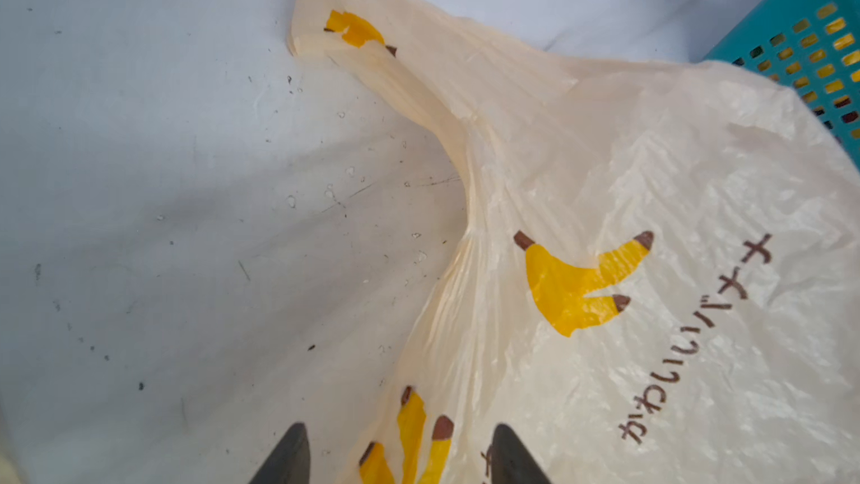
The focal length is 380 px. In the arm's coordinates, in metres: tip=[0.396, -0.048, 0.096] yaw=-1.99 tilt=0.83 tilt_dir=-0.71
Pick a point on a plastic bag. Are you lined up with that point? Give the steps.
Plastic bag: pixel (687, 308)
Spot straight below the gripper: (345, 414)
Gap right in the image ≈ 0.120 m
Gap up in the image ≈ 0.038 m
Image right, in the arm's axes = (cos(yaw), sin(yaw)) = (cos(-1.99), sin(-1.99)) = (-0.407, -0.913)
Image up, in the arm's axes = (-sin(yaw), cos(yaw)) = (0.913, -0.407)
Move = gap right × image right + gap up × image up = 0.120 × (-0.407, -0.913) + 0.038 × (0.913, -0.407) = (-0.014, -0.125) m
New position = tip + move = (0.396, -0.048) + (-0.014, -0.125) = (0.382, -0.173) m
Distance to move = √((-0.014)² + (-0.125)²) = 0.126 m
Lined up (within 0.02 m)? 0.126 ≥ 0.02, so no
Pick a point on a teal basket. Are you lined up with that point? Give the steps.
Teal basket: pixel (818, 38)
Spot straight below the gripper: (345, 414)
Gap right in the image ≈ 0.273 m
Gap up in the image ≈ 0.198 m
Image right, in the arm's axes = (cos(yaw), sin(yaw)) = (cos(-1.99), sin(-1.99)) = (-0.407, -0.913)
Image up, in the arm's axes = (-sin(yaw), cos(yaw)) = (0.913, -0.407)
Move = gap right × image right + gap up × image up = 0.273 × (-0.407, -0.913) + 0.198 × (0.913, -0.407) = (0.070, -0.330) m
New position = tip + move = (0.396, -0.048) + (0.070, -0.330) = (0.466, -0.378) m
Distance to move = √(0.070² + (-0.330)²) = 0.337 m
Lined up (within 0.02 m)? 0.337 ≥ 0.02, so no
